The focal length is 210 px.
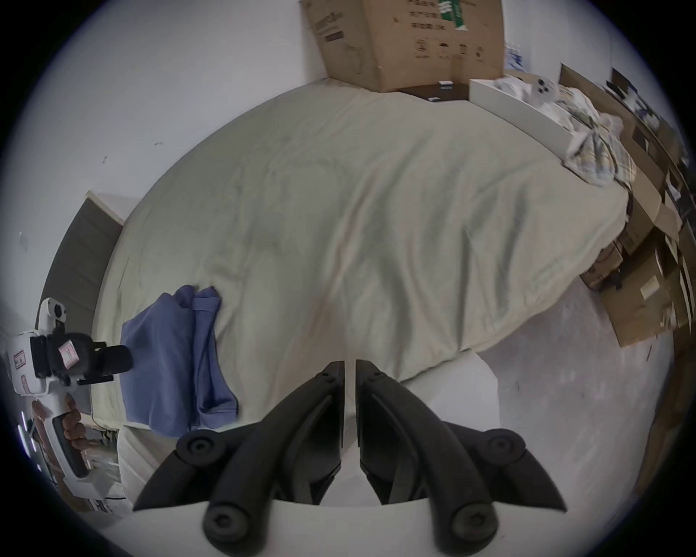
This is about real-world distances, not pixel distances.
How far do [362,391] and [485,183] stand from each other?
262mm

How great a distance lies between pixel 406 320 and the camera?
161 millimetres

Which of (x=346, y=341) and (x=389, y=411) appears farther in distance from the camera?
(x=346, y=341)

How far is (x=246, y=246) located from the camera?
0.244m

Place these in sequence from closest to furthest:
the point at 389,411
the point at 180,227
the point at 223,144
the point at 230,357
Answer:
the point at 389,411, the point at 230,357, the point at 180,227, the point at 223,144

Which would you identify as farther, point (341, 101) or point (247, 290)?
point (341, 101)

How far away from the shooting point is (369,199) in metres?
0.226

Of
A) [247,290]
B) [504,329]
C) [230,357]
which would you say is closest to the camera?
[504,329]

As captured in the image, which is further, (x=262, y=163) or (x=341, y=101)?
(x=341, y=101)

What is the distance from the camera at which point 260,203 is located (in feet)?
0.904

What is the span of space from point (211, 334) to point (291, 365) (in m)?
0.116

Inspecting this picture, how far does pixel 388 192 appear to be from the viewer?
0.734 ft

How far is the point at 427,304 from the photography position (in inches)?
6.33

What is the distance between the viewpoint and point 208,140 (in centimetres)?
64.6

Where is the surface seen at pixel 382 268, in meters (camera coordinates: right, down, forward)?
(0.031, -0.009, 0.185)

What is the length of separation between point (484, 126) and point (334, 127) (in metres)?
0.294

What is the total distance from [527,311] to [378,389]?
0.165 metres

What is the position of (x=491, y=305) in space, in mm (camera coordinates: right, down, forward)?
(121, 22, 146)

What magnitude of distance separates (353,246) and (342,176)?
0.120 meters

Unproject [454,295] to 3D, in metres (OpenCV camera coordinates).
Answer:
(0.090, 0.014, 0.158)

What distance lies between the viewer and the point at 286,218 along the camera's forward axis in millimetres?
246

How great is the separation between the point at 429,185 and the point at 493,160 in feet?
0.413

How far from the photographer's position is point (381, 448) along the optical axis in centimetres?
6.3
